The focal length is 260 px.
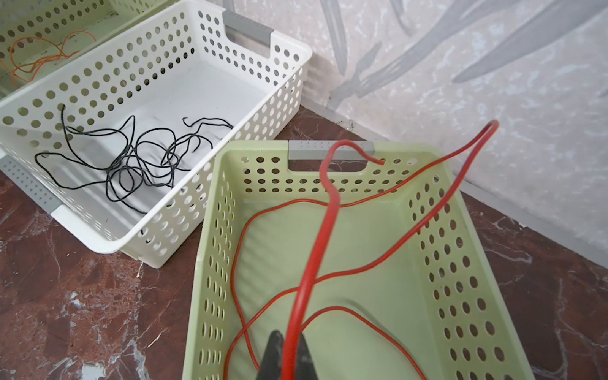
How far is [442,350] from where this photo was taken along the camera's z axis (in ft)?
0.763

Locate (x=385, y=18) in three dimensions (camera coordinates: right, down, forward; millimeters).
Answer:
(89, -179, 299)

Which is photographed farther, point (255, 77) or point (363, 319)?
point (255, 77)

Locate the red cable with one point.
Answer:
(331, 212)

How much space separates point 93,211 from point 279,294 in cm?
21.9

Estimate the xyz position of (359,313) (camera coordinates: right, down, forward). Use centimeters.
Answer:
(5.1, 11.0, 24.7)

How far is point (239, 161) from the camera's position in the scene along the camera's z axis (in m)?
0.242

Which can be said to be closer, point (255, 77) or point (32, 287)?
point (32, 287)

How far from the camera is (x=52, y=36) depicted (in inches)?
15.45

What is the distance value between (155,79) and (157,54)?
0.101ft

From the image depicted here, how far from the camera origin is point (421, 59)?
307 mm

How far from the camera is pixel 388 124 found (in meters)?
0.382

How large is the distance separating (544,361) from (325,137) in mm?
307

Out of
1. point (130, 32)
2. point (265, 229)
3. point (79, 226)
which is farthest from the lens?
point (130, 32)

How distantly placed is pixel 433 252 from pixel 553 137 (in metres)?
0.179

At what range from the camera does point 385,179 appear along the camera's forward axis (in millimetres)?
281

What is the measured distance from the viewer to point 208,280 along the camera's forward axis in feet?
0.609

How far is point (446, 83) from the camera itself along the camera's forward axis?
0.311m
